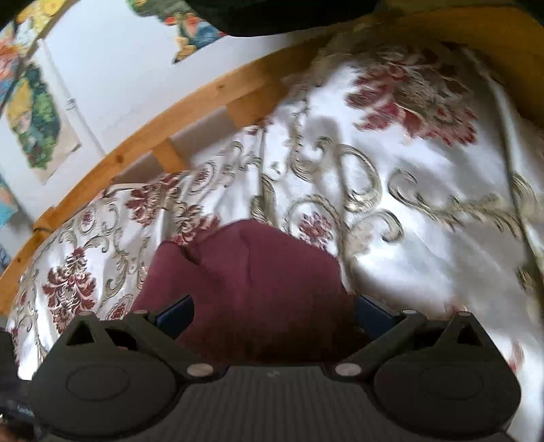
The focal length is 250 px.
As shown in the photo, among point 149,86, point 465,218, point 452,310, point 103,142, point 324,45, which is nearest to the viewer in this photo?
point 452,310

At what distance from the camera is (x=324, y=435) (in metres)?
0.036

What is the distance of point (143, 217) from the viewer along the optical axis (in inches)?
19.48

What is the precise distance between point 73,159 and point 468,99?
0.867 metres

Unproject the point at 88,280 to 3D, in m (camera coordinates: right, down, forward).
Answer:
(-0.388, 0.091, 0.418)

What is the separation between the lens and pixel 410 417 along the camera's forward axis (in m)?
0.037

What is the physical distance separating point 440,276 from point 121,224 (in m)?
0.575

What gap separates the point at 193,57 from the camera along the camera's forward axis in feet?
1.395

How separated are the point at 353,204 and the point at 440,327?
15.0cm

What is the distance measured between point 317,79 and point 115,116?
49.6cm

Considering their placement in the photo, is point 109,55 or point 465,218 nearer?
point 465,218

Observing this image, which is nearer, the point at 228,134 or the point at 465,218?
the point at 465,218

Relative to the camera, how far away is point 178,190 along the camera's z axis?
0.456m

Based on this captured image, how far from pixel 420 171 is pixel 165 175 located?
49.4 centimetres

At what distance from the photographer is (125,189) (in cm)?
52.9

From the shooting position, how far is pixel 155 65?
426mm

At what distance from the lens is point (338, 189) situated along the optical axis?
0.779ft

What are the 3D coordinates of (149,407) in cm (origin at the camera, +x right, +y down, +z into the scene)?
(-2.8, 3.8, 4.1)

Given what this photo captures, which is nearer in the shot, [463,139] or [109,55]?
[463,139]

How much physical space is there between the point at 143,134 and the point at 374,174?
1.572 ft

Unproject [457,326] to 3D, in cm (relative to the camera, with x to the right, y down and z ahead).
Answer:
(6.6, 3.2, 6.9)

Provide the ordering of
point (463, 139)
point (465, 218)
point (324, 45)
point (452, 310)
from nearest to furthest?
point (452, 310)
point (465, 218)
point (463, 139)
point (324, 45)

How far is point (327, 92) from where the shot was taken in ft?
0.917
